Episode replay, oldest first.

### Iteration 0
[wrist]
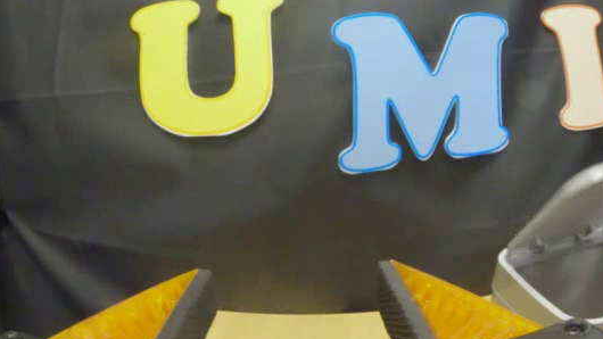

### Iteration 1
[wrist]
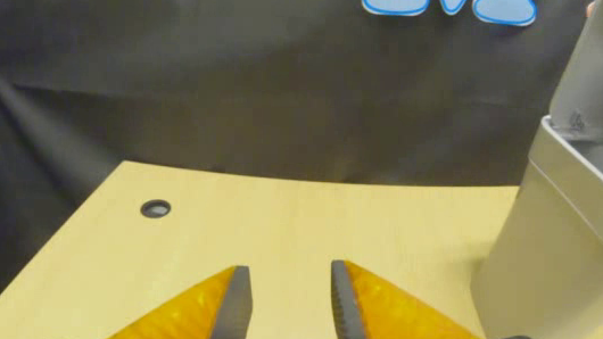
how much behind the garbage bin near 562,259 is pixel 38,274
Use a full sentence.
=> The camera's distance to pixel 38,274 is greater than its distance to the garbage bin near 562,259 by 14.5 cm.
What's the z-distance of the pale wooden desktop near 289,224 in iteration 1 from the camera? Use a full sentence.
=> The distance from the camera to the pale wooden desktop near 289,224 in iteration 1 comes out to 64.3 cm.
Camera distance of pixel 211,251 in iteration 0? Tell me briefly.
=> Pixel 211,251 in iteration 0 sits 64.2 cm from the camera.
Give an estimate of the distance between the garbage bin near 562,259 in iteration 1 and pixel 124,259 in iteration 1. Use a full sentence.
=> Pixel 124,259 in iteration 1 lies at a distance from the garbage bin near 562,259 in iteration 1 of about 58.2 cm.
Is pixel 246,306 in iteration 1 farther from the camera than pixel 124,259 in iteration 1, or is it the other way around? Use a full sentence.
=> Between pixel 124,259 in iteration 1 and pixel 246,306 in iteration 1, the one that lies farther from the camera is pixel 124,259 in iteration 1.
